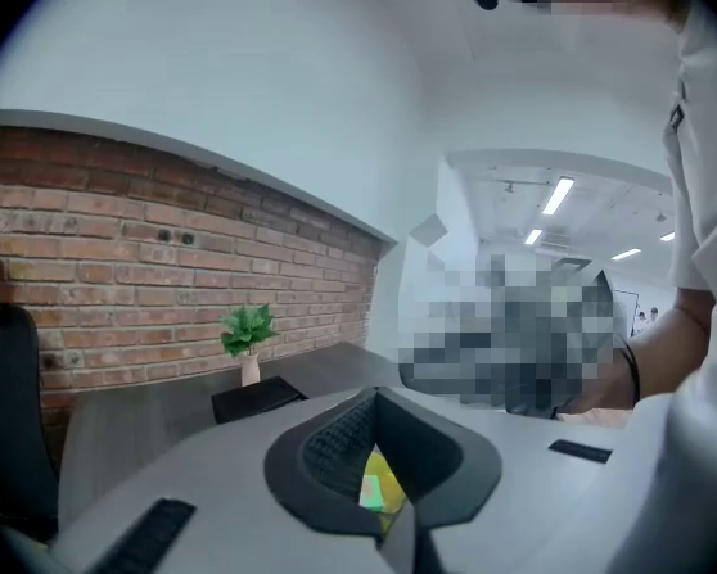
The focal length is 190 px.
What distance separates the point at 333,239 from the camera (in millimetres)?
974

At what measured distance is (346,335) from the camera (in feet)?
3.861

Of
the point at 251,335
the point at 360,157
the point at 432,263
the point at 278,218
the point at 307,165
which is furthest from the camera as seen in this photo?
the point at 432,263

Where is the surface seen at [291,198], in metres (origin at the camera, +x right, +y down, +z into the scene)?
(-0.282, -0.367, 0.745)

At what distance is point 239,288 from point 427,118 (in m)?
1.763

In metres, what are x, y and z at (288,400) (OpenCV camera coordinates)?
(-0.183, 0.289, 0.443)

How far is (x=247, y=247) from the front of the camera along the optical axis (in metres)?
0.647

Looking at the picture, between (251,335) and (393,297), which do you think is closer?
(251,335)

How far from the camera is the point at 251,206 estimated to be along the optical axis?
2.055 ft

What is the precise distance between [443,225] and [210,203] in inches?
53.06

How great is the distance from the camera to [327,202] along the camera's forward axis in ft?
2.402

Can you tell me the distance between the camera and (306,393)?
0.595 meters

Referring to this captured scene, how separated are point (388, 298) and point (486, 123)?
145.5cm

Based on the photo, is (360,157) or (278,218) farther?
(360,157)

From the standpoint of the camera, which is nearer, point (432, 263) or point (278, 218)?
point (278, 218)

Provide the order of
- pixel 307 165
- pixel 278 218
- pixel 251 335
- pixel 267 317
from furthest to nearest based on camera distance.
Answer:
1. pixel 278 218
2. pixel 307 165
3. pixel 267 317
4. pixel 251 335

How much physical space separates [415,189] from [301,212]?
787 millimetres

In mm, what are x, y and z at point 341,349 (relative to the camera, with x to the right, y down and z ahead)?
(-97, 344, 1024)

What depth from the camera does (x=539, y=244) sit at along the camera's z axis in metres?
3.843

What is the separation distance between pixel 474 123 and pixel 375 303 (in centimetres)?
151.5

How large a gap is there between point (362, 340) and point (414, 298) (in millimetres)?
503

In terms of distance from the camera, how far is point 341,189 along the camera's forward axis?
773 mm

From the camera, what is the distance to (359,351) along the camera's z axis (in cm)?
104.3
